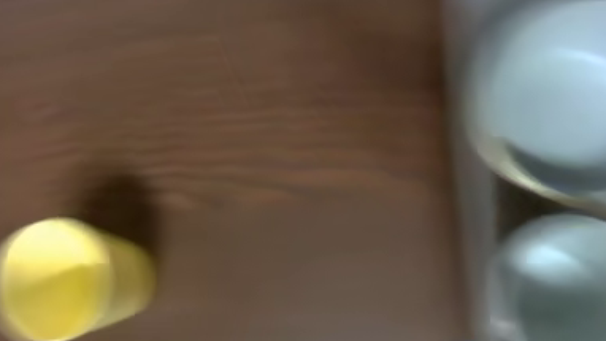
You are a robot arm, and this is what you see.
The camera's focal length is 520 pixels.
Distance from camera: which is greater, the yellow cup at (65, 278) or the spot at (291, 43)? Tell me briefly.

The spot at (291, 43) is further away.

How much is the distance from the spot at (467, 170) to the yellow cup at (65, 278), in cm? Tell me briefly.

29.0cm

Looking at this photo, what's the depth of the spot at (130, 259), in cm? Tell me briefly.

Roughly 35.6cm from the viewpoint.

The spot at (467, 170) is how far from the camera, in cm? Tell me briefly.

Approximately 36.0cm.

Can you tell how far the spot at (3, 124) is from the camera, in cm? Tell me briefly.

Its depth is about 44.4cm.

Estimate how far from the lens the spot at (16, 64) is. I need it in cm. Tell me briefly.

I'd estimate 45.5cm.

